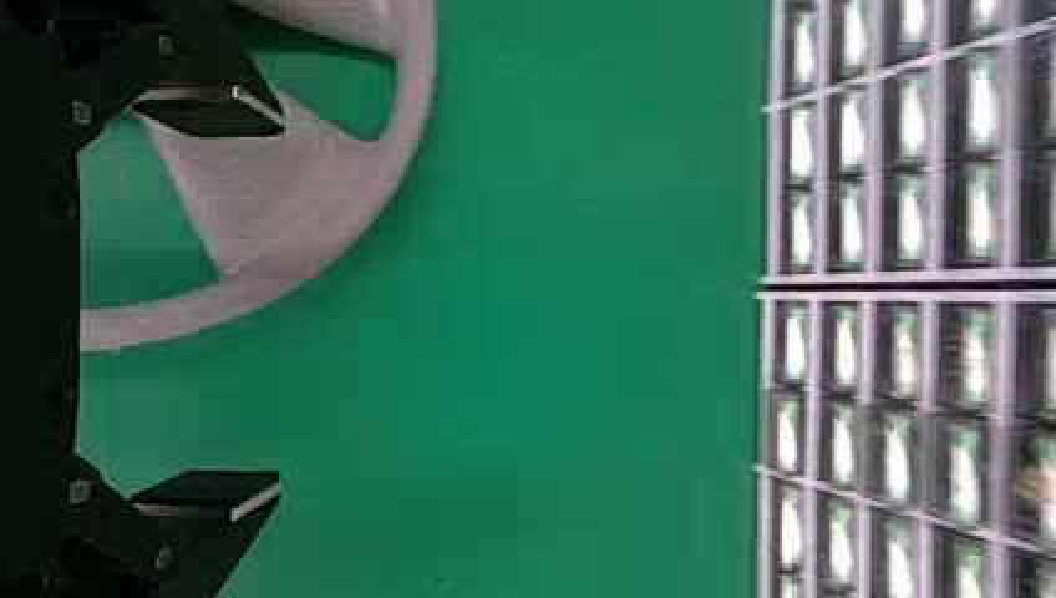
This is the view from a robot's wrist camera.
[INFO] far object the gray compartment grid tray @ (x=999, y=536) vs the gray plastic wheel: The gray compartment grid tray.
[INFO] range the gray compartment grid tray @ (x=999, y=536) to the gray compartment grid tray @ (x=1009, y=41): 330 millimetres.
